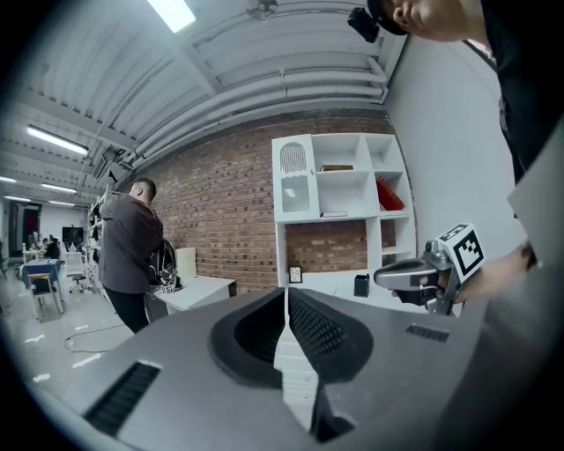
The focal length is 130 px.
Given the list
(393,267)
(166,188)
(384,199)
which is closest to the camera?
(393,267)

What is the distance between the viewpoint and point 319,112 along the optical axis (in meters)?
1.205

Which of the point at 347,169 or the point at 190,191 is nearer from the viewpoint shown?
the point at 347,169

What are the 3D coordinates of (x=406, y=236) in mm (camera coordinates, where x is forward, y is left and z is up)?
(790, -905, -85)

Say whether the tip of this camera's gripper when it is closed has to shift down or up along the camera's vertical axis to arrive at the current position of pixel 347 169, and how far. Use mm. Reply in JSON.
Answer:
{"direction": "up", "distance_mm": 443}

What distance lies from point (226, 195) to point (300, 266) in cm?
103.4

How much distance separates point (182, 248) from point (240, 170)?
1.043 metres

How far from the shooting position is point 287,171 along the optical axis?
0.897 meters

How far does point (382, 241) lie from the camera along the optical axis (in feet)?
3.420

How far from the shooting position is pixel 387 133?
105.7 centimetres

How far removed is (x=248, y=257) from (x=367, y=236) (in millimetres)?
1080

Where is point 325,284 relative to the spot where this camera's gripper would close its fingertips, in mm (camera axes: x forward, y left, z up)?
(880, -315, -419)

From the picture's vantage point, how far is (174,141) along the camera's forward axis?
136.2cm

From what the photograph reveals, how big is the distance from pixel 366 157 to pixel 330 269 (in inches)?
37.45

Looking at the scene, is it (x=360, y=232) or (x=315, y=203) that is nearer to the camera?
(x=315, y=203)

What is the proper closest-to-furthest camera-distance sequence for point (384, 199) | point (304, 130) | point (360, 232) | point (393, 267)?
1. point (393, 267)
2. point (384, 199)
3. point (360, 232)
4. point (304, 130)

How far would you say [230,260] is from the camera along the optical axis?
1.283m

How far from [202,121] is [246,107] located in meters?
0.562

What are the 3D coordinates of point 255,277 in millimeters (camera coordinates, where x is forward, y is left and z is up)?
(1229, 291, -505)

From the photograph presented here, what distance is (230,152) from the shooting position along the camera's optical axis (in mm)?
1360

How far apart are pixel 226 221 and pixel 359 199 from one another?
128.9 centimetres

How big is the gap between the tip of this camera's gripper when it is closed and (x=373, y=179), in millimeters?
991

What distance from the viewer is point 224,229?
131.4 centimetres

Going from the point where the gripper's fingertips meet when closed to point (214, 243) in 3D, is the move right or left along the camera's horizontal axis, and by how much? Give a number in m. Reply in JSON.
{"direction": "left", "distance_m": 0.764}

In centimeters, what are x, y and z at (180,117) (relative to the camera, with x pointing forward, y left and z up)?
(102.6, 118.8, 122.2)

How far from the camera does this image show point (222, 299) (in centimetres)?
103.1
